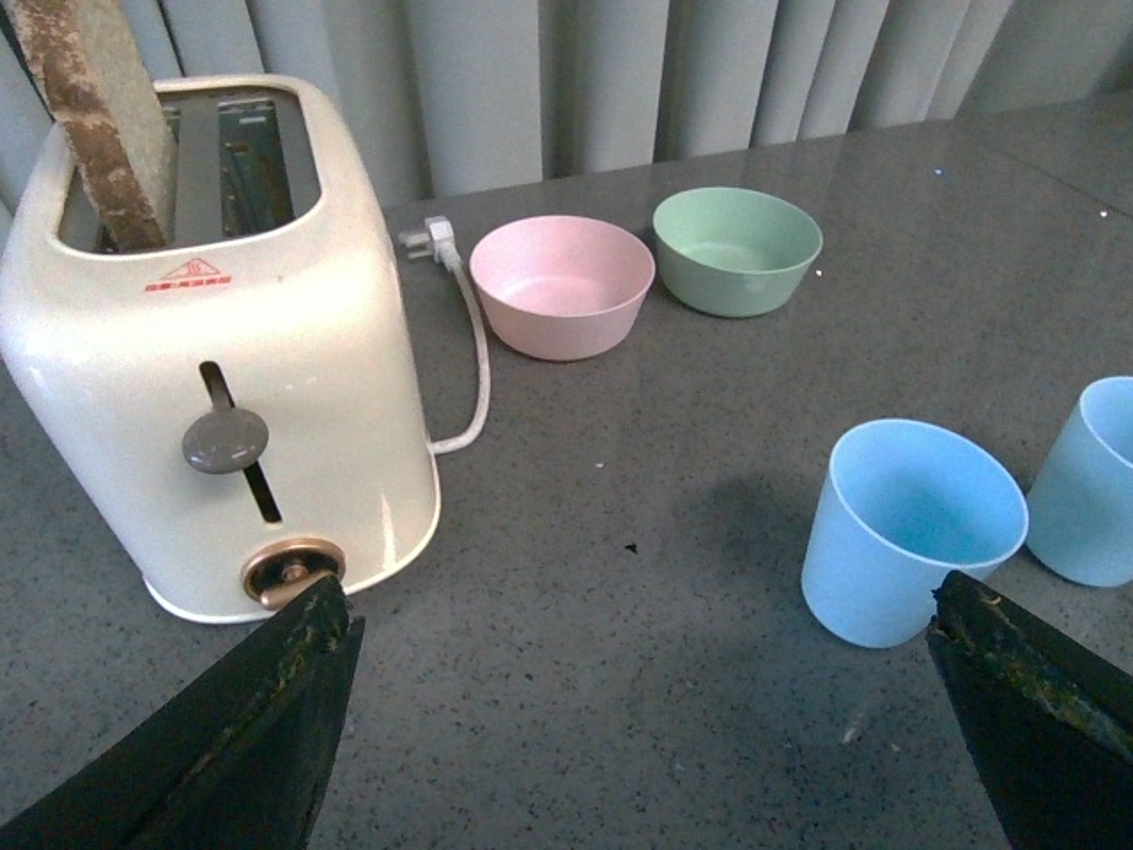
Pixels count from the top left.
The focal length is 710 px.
**Width across the green bowl at [737, 248], please. Round it.**
11 centimeters

**So how far is the toaster at [218, 379] from the pink bowl at [563, 282]? Round it.**
32 centimeters

**What's the z-distance of the pink bowl at [563, 282] from the camera? Round it.**
50 centimeters

